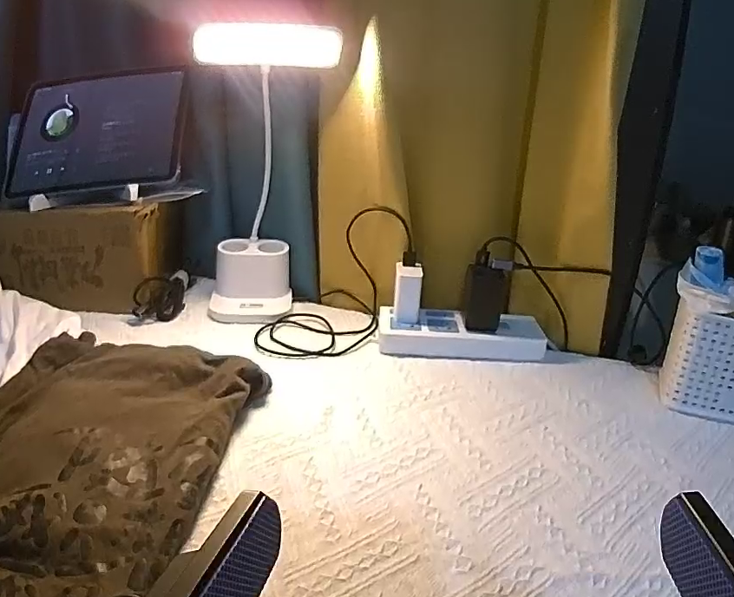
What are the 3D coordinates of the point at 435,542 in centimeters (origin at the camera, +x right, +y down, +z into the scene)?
(4.2, 16.4, 33.0)

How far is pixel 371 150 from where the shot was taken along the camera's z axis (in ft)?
1.841

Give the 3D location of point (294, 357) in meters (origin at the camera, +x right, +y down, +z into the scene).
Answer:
(-0.077, 0.061, 0.560)

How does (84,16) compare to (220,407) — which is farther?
(84,16)

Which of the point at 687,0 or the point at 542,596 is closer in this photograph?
the point at 542,596

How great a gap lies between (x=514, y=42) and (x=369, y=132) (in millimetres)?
182

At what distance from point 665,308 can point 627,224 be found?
10.6 cm

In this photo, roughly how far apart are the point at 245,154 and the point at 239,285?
0.527 feet

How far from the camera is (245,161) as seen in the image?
0.634m

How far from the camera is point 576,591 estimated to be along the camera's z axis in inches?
11.11

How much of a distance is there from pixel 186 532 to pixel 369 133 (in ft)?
1.374

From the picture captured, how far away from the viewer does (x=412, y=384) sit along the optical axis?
0.520 metres

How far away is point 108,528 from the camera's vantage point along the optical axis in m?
0.301

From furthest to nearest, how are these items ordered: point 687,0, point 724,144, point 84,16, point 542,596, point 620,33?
point 84,16
point 724,144
point 687,0
point 620,33
point 542,596

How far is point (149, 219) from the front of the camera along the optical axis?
0.591m

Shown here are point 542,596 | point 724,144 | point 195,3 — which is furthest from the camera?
point 195,3

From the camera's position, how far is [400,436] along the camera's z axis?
443 mm

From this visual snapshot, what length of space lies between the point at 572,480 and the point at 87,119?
69.2 cm

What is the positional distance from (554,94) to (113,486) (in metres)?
0.527

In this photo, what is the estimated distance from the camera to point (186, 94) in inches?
24.81

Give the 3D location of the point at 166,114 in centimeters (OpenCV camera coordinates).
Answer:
(-26.3, -23.4, 62.0)

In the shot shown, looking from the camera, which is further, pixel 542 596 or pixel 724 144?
pixel 724 144

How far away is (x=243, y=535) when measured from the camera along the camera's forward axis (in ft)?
0.306
